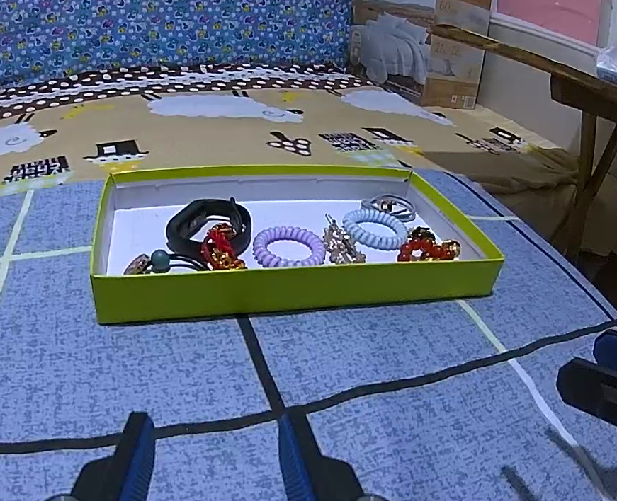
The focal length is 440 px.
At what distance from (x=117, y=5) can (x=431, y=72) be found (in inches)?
38.04

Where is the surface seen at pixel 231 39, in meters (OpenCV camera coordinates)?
(-0.221, -0.714, 1.324)

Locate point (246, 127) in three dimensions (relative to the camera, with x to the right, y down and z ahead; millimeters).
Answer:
(-115, -248, 840)

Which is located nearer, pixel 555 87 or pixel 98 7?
pixel 555 87

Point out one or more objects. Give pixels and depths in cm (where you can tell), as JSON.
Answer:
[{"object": "shallow lime-green box", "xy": [292, 296], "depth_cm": 25.3}, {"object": "light-blue coil tie", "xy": [375, 231]}, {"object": "quilt box", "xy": [423, 23]}, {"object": "blue cloth", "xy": [150, 391], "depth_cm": 19.1}, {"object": "purple coil tie", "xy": [288, 248]}, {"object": "red-gold charm", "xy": [221, 248], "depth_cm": 27.1}]

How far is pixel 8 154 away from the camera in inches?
24.47

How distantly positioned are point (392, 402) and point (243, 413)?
0.076 meters

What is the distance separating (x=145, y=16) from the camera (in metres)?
1.151

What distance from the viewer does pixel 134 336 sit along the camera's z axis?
0.728 feet

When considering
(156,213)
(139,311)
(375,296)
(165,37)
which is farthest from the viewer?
(165,37)

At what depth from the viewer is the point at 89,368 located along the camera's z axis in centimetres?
19.7

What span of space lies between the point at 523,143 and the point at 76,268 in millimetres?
1159

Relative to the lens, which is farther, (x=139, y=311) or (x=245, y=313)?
(x=245, y=313)

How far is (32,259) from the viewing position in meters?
0.268

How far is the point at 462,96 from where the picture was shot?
136.4cm

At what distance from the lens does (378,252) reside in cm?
33.3

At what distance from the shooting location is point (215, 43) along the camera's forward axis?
130.8 centimetres

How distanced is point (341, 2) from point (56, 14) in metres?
0.966
